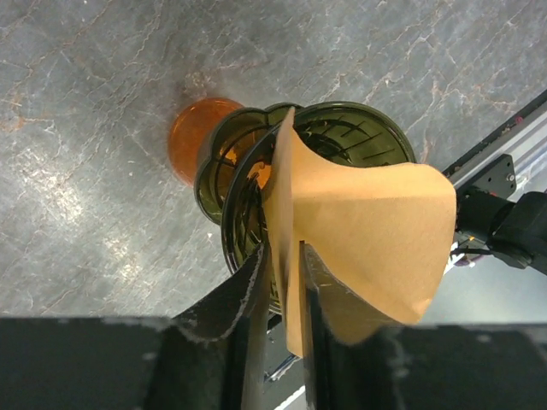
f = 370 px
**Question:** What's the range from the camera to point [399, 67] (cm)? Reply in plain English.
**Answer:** Point [399, 67] lies at roughly 41 centimeters from the camera.

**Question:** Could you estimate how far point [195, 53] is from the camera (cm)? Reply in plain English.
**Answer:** The distance from the camera to point [195, 53] is 32 centimeters.

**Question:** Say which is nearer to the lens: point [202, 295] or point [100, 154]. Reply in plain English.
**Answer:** In the depth comparison of point [202, 295] and point [100, 154], the closer one is point [100, 154].

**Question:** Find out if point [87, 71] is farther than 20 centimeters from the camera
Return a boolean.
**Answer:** true

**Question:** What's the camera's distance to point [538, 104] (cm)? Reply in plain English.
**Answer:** Judging by eye, point [538, 104] is 53 centimeters from the camera.

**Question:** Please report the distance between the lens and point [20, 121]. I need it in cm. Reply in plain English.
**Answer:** From where the picture was taken, point [20, 121] is about 29 centimeters away.

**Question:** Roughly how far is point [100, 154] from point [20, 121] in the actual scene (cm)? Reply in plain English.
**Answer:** The distance from point [100, 154] to point [20, 121] is 6 centimeters.

